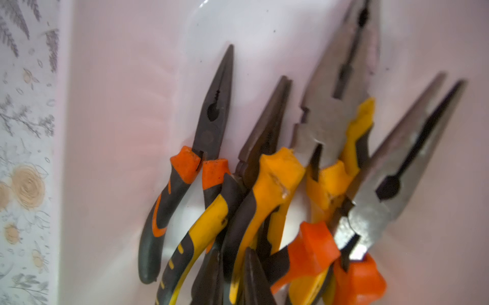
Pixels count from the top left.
Input: how far to strafe and how far to raise or lower to aim at the pliers at (196, 158)
No need to be exact.
Output: 3cm left, 4cm up
Input: Is the pliers at (196, 158) still farther away than 2.1cm along the line the tool tip is pointing?
Output: yes
